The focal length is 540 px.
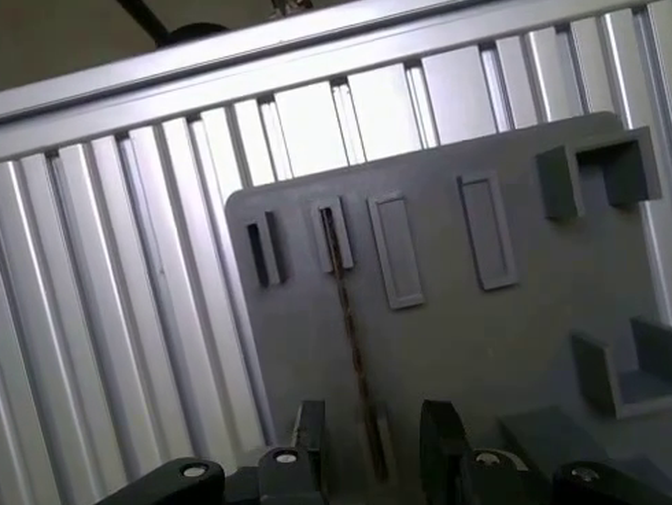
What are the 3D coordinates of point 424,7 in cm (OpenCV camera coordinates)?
(4.5, -12.6, 27.9)

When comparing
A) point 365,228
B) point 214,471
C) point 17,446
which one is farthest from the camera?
point 17,446

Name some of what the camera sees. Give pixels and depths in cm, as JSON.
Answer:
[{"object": "grey fixture plate", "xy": [495, 346], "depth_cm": 27.8}]

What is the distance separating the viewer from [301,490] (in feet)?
0.324

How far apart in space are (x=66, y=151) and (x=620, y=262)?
29.5 centimetres

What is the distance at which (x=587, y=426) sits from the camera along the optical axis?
280mm

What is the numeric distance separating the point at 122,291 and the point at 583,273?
242 mm

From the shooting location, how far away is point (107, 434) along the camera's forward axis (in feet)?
0.962

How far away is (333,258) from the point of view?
27.0 cm

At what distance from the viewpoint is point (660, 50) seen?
0.907 feet

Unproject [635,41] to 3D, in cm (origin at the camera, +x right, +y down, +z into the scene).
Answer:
(15.3, -10.8, 27.7)

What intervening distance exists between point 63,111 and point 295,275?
0.506ft

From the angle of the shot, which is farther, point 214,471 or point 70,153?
point 70,153

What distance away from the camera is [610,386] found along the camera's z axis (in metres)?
0.245

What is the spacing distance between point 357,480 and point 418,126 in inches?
7.41

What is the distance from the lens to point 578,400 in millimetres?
279

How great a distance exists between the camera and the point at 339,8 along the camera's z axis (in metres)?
0.280

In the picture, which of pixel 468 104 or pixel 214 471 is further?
pixel 468 104
